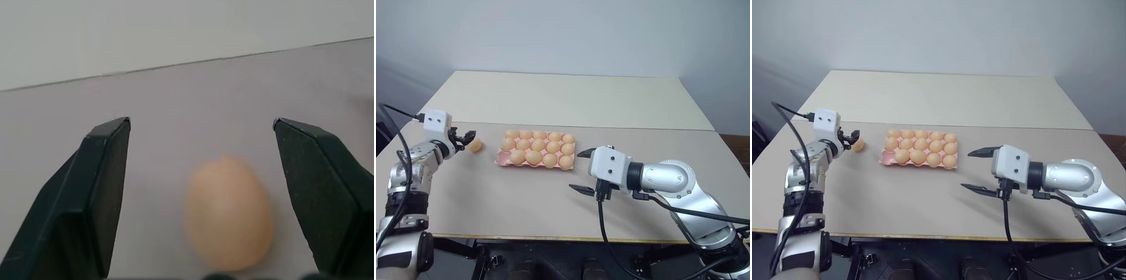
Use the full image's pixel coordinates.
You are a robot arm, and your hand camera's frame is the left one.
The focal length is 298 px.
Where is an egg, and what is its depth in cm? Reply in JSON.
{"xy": [226, 213], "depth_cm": 11.5}
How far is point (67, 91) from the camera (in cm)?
22.0
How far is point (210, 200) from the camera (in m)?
0.12
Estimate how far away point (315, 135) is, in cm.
7.8
